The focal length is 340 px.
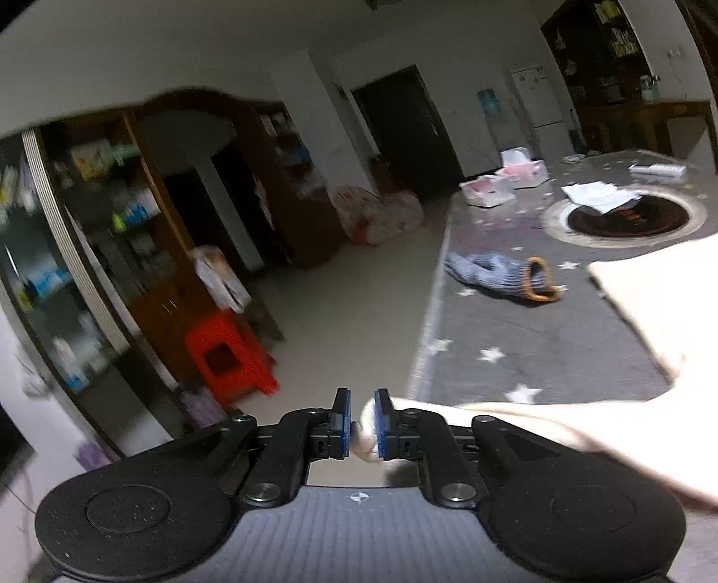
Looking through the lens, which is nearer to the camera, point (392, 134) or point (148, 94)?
point (148, 94)

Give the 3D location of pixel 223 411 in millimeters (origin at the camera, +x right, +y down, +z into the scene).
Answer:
(-728, 506, 1609)

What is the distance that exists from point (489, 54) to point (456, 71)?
578 mm

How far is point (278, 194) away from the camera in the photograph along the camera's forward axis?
3.574 metres

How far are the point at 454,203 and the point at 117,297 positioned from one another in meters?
1.632

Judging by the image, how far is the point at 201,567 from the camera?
38 mm

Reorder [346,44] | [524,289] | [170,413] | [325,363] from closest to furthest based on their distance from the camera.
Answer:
1. [524,289]
2. [170,413]
3. [325,363]
4. [346,44]

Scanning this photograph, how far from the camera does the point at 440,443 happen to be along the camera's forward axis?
0.083 metres

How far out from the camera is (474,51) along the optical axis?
133.04 inches

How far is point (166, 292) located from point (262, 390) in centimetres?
83.3

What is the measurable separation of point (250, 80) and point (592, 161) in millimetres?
3867

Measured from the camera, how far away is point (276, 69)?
134.26 inches

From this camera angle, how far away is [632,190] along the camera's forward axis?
1.540 feet

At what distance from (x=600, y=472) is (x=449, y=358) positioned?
0.265 metres

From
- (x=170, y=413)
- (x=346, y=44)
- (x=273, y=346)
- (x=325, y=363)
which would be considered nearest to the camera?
(x=170, y=413)

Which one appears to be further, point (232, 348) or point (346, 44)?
point (346, 44)

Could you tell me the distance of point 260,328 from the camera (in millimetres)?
2224

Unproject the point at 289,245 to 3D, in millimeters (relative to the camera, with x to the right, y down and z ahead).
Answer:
(-882, -855, 3952)

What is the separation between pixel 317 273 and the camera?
366.9 centimetres

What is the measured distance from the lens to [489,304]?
1.210ft

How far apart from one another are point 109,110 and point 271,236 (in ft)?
9.762

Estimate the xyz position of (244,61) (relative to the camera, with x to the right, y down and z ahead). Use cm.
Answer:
(-133.1, -289.6, 281.2)

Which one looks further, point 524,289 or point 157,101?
point 157,101
